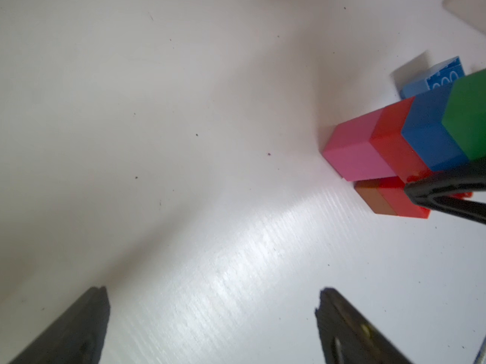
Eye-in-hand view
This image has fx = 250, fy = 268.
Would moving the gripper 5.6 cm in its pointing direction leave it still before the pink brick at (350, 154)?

yes

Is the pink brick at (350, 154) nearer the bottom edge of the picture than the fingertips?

no

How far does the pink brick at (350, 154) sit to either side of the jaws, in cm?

9.6 cm to the right

